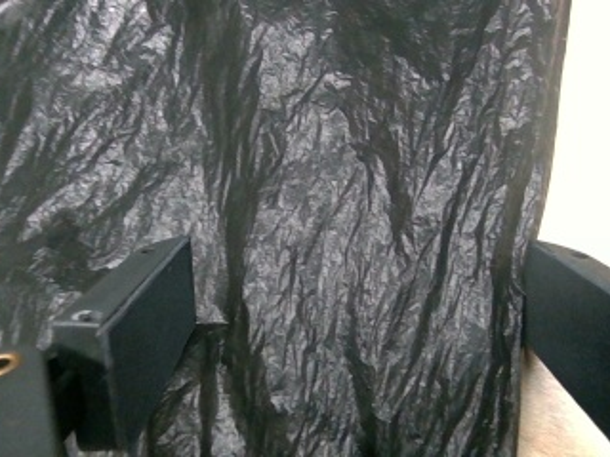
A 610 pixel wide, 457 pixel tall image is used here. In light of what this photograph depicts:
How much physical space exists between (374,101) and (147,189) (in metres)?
0.066

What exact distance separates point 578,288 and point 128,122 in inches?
4.70

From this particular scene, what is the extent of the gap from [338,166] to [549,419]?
0.261 ft

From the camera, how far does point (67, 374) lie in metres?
0.061

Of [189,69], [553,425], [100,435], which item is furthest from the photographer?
[189,69]

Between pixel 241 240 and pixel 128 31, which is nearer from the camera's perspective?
pixel 241 240

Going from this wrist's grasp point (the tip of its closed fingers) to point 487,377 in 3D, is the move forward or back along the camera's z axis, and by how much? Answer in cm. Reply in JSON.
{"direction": "back", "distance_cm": 2.3}

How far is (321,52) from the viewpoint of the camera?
0.127m

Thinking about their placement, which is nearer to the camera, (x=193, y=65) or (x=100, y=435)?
(x=100, y=435)

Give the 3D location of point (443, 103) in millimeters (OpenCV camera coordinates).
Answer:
(38, -34, 112)

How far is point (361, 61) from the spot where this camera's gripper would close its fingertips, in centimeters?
5.8

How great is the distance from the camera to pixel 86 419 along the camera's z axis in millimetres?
64

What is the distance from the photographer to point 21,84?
0.431 feet

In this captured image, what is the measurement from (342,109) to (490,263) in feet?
0.187

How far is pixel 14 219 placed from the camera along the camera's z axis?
10.8 centimetres

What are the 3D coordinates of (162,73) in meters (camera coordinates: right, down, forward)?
(-0.044, -0.048, 0.130)

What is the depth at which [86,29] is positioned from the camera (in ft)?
0.466

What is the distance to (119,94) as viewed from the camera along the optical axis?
0.127 metres

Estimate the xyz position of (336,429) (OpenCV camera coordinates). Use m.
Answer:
(0.007, 0.042, 0.086)

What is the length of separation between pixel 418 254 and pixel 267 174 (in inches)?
1.70

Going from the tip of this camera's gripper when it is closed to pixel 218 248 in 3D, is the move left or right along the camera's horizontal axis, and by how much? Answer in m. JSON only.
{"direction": "left", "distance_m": 0.032}

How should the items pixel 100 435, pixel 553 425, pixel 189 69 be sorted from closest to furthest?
1. pixel 100 435
2. pixel 553 425
3. pixel 189 69

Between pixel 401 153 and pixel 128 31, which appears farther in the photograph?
pixel 128 31

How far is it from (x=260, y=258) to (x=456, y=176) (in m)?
0.051

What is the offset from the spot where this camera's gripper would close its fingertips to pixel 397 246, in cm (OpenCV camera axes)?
(1.0, -0.2, -1.6)

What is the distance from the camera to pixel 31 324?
97mm

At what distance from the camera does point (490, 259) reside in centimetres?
9.3
